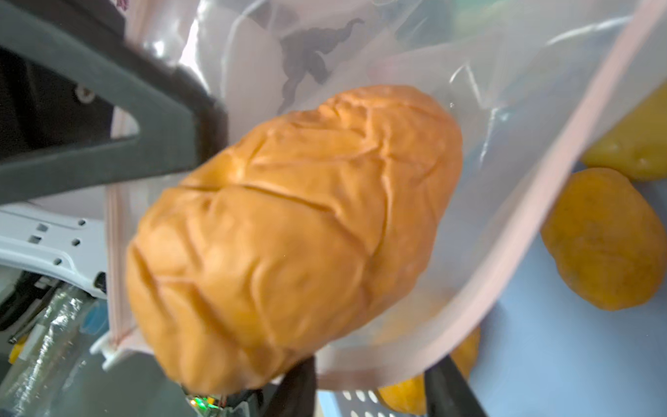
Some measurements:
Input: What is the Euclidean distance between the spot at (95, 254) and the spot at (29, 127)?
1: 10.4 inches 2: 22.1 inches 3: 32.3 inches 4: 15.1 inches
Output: 1
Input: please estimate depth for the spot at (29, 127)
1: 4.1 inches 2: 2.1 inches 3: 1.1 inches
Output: 1
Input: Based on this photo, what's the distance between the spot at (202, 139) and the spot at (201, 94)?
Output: 0.4 inches
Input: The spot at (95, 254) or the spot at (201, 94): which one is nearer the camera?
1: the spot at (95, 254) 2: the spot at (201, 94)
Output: 2
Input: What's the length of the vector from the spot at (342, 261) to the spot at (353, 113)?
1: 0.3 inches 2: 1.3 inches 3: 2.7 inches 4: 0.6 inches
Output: 2
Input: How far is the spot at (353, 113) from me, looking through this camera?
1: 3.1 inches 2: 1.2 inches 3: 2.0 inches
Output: 1
